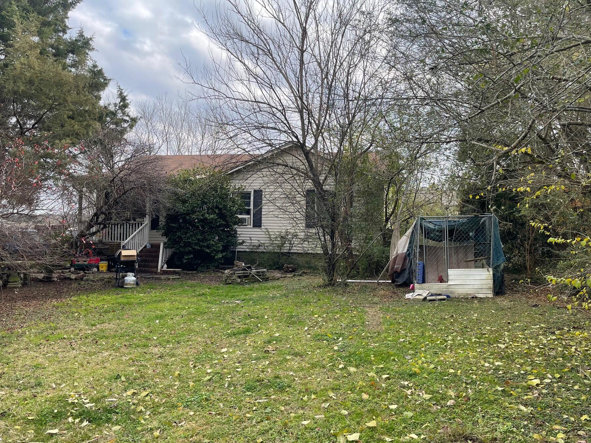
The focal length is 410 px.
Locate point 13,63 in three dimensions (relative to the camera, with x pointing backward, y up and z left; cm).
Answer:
(-1532, 596, 1067)

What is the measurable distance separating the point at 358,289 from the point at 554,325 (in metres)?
5.14

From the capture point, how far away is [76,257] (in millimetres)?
13198

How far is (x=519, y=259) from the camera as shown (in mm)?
12028

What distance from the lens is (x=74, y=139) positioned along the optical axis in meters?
15.9

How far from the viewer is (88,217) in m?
14.4

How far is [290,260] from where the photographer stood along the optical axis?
644 inches

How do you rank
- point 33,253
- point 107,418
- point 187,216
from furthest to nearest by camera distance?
point 187,216 > point 33,253 > point 107,418

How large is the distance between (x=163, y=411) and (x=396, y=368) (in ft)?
8.51

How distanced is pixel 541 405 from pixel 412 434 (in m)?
1.30

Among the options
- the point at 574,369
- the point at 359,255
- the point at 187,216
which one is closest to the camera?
the point at 574,369

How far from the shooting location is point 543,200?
24.2 feet

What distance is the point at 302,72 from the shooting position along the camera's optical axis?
10.6 meters

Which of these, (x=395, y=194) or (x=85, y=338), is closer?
(x=85, y=338)

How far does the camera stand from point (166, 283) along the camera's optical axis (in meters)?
12.8

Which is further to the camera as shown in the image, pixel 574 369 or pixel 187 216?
pixel 187 216

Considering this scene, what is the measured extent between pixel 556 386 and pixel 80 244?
46.3 feet

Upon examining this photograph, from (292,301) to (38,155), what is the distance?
35.5ft

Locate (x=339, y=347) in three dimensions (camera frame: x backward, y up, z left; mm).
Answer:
(-5736, -1769, -612)

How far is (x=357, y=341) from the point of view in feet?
19.6

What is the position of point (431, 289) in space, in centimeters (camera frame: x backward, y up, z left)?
(-1000, -166, -331)

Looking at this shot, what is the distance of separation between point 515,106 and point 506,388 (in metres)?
3.39

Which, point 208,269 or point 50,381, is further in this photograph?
point 208,269
